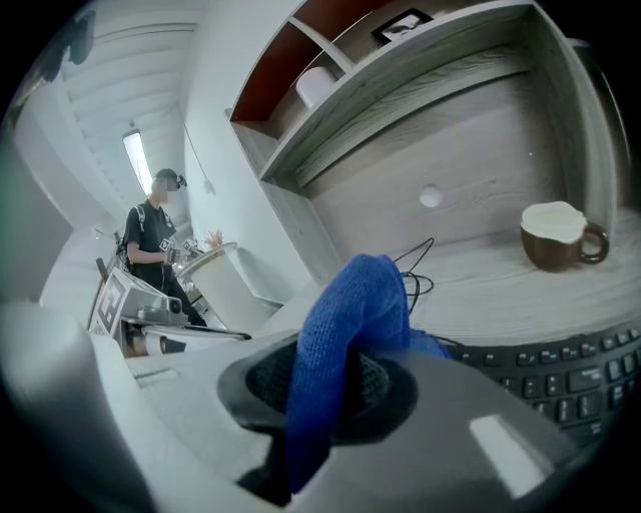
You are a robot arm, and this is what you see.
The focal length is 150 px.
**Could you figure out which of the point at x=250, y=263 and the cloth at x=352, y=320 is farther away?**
the point at x=250, y=263

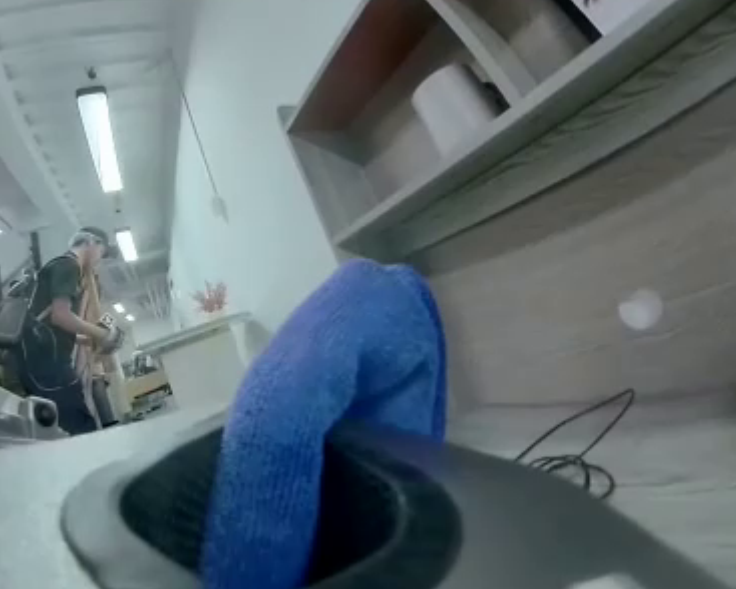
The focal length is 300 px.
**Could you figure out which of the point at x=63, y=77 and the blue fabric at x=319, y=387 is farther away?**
the point at x=63, y=77

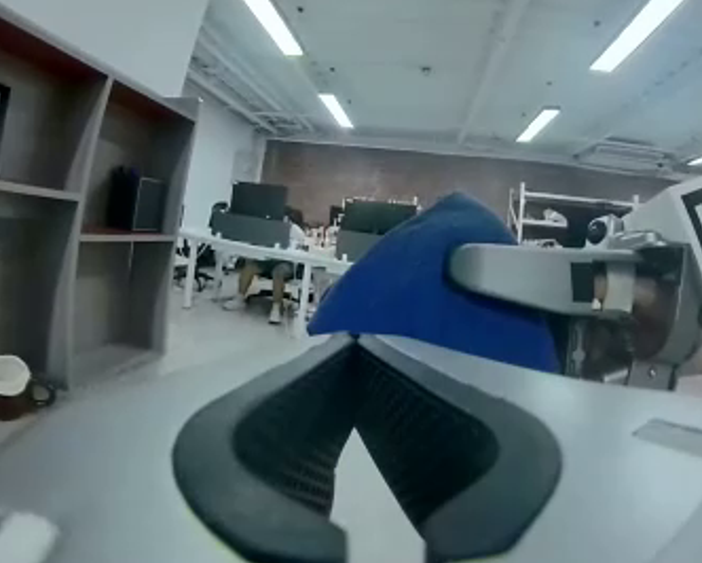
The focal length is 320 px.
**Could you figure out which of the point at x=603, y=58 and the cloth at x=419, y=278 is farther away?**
the point at x=603, y=58

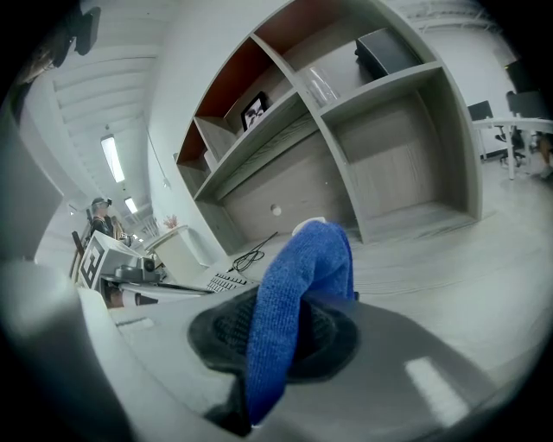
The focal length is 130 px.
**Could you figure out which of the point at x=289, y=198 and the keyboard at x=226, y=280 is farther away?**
the point at x=289, y=198

